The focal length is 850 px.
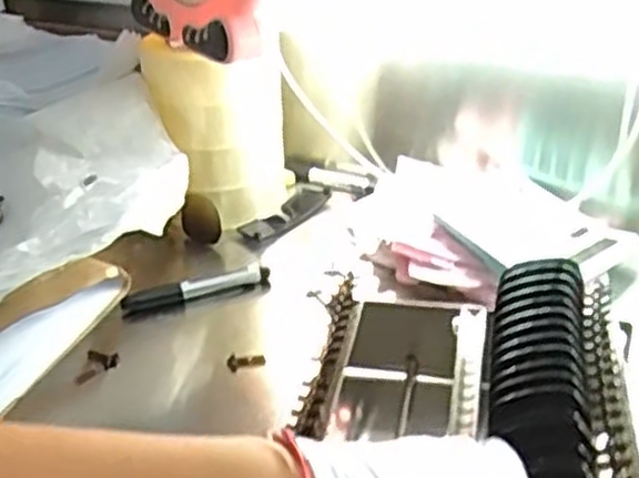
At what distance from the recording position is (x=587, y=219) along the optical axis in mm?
809

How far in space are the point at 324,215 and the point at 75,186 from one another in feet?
0.913

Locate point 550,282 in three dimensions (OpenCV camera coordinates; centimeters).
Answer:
(14.9, 2.8, 56.3)

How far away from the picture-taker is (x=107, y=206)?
0.687m

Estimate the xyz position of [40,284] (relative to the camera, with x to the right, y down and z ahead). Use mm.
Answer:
(-244, 40, 734)

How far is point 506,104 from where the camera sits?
89.9 centimetres

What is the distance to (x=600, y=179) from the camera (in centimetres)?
81.5

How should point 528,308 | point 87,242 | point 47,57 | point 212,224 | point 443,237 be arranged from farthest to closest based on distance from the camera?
point 47,57
point 212,224
point 443,237
point 87,242
point 528,308

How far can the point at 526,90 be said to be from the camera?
89.3 cm

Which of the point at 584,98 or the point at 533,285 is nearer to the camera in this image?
the point at 533,285

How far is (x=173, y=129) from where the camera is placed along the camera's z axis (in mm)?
811

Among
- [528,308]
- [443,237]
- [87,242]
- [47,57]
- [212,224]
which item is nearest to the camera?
[528,308]

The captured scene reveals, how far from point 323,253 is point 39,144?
287mm

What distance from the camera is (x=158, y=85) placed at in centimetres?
81.3

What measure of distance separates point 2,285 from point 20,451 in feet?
1.290

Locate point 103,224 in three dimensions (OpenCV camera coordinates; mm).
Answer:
(-173, -11, 672)

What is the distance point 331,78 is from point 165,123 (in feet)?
0.834

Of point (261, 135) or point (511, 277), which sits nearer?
point (511, 277)

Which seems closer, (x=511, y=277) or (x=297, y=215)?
(x=511, y=277)

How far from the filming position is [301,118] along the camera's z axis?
3.278 feet

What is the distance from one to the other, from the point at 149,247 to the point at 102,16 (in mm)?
416

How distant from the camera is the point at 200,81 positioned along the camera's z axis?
2.532ft

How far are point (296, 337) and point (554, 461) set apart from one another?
0.430 metres
